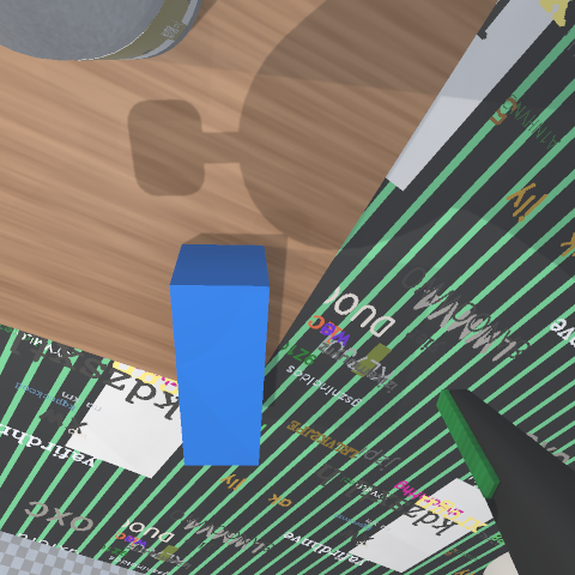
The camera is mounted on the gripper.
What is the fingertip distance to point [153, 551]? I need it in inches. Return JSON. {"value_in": 13.1}
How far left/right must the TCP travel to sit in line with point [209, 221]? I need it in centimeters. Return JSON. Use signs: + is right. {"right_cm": -1.1}
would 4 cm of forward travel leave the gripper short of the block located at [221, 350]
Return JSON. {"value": true}
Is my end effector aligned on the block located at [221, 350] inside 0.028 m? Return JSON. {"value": false}
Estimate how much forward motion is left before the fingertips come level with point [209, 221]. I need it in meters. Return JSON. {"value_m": 0.118}
